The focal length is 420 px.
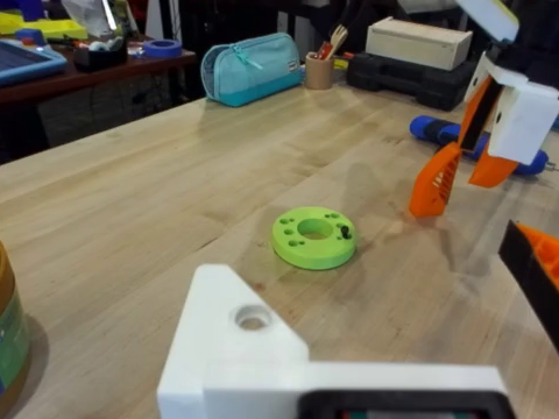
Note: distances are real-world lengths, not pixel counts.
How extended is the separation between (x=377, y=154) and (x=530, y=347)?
1.175 ft

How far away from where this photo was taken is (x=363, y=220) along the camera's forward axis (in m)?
0.489

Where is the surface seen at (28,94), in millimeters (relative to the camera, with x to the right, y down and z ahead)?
(-607, -278, 1075)

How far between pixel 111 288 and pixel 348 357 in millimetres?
222

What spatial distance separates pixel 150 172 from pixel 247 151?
140 millimetres

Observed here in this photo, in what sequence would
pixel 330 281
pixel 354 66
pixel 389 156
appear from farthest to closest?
pixel 354 66 → pixel 389 156 → pixel 330 281

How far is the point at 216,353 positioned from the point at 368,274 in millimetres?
336

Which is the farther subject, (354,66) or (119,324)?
(354,66)

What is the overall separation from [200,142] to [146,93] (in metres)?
2.209

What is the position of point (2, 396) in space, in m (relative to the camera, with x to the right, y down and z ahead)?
(-0.180, 0.122, 0.288)

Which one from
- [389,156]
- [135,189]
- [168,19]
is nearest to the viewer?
[135,189]

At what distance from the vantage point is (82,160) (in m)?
0.594

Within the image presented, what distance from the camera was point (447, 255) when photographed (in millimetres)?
440

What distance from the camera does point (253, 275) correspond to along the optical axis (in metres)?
0.412

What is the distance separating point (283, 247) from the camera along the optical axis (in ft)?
1.376

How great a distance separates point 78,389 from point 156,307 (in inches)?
3.36

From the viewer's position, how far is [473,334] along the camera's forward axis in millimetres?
354

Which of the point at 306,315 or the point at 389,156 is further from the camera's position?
the point at 389,156

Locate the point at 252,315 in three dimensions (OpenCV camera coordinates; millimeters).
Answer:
(-7, 27, 110)

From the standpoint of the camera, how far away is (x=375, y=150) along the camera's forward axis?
0.645 metres

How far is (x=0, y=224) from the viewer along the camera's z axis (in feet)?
1.551

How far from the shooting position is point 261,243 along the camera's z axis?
452 millimetres
